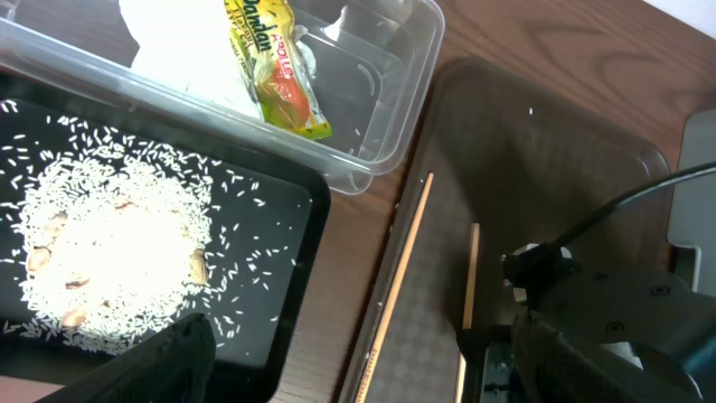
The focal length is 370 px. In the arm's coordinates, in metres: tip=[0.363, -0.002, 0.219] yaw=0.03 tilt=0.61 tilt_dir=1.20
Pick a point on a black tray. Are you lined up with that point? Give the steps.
Black tray: at (38, 359)
Going straight down, the gripper lands at: (291, 265)
Error right in the picture ≈ -0.179 m
Error up in the picture ≈ -0.066 m
Picture right, in the arm's axes = (cos(yaw), sin(yaw)) = (cos(0.03), sin(0.03)) = (1.000, 0.030)
Picture up, in the arm's axes = (-sin(yaw), cos(yaw)) = (-0.030, 1.000)
Move = error right × picture right + error up × picture up = -0.179 × (1.000, 0.030) + (-0.066) × (-0.030, 1.000) = (-0.177, -0.071) m
New position = tip + move = (0.363, -0.002) + (-0.177, -0.071) = (0.186, -0.073) m
Distance to move = √((-0.177)² + (-0.071)²) = 0.191 m
Lined up (within 0.02 m)? 0.191 ≥ 0.02, so no
